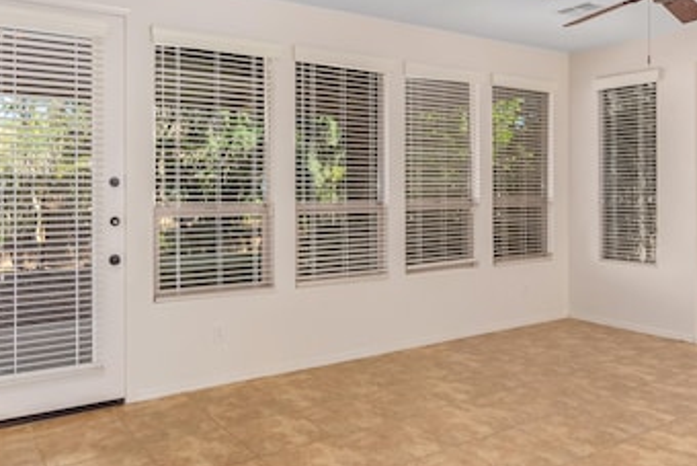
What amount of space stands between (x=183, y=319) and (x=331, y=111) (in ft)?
6.26

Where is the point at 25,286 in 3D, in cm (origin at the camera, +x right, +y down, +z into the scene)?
(-188, 30, 360)

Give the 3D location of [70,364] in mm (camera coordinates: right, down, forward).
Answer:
(-1679, 782, 3785)

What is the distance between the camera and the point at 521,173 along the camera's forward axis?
6200 mm

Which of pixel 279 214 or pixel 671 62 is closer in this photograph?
pixel 279 214

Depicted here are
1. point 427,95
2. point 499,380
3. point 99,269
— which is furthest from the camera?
point 427,95

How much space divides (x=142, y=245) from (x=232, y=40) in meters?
1.53

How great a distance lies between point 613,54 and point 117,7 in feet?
15.1

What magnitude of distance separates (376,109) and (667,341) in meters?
3.25

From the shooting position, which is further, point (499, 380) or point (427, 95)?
point (427, 95)

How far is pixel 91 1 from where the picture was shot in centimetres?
369

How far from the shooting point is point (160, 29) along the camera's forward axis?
3.93m

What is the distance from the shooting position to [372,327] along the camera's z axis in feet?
16.9

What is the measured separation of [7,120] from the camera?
137 inches

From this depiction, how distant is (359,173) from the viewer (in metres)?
5.03

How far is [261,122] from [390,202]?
135 cm

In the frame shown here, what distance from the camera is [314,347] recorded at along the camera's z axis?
4834 millimetres

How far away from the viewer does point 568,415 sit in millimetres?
3878

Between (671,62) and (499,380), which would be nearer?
(499,380)

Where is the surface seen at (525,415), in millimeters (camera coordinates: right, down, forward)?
(1054, 1076, 3869)

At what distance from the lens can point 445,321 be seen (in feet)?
18.5

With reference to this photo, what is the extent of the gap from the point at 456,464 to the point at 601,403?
1401 millimetres

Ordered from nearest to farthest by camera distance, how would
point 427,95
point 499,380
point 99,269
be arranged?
point 99,269 → point 499,380 → point 427,95
